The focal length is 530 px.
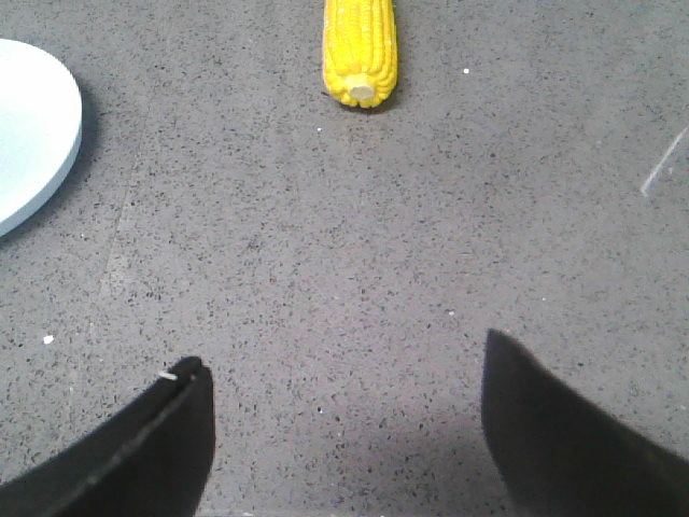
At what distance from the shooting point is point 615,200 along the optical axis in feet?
1.102

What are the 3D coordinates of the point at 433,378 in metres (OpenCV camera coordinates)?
(0.048, 0.069, 0.278)

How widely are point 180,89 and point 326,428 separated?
259 millimetres

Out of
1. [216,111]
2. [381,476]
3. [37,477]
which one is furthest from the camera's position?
[216,111]

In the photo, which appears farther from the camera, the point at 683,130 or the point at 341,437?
the point at 683,130

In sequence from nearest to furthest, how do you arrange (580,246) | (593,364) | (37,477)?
(37,477) < (593,364) < (580,246)

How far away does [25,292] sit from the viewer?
302 millimetres

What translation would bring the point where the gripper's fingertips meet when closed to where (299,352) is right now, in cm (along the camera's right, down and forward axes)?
(-2.5, 2.5, 16.8)

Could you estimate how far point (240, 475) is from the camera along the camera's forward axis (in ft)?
0.835

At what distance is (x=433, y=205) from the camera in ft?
1.095

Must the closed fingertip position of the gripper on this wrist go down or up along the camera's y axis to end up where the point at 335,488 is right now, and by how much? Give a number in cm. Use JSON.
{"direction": "down", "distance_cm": 8.2}

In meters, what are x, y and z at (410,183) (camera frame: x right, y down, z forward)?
(0.045, -0.040, 0.342)

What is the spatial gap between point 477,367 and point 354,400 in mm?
67

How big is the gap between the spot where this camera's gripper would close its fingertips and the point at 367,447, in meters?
0.159

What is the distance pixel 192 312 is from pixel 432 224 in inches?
5.95

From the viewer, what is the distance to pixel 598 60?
1.316 feet

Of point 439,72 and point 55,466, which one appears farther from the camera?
point 439,72

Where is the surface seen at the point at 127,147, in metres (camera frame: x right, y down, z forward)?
(-0.143, -0.066, 0.356)

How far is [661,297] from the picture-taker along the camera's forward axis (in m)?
0.302

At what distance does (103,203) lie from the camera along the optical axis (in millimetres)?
333

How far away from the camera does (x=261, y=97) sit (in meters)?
0.381

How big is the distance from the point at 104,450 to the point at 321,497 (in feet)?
0.639

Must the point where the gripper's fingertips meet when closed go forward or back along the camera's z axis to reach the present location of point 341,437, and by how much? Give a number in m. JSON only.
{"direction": "forward", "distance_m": 0.147}

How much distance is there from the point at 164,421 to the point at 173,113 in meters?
0.321

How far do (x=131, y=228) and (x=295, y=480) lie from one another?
17.6cm

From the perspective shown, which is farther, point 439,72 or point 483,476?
point 439,72

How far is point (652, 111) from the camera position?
375 mm
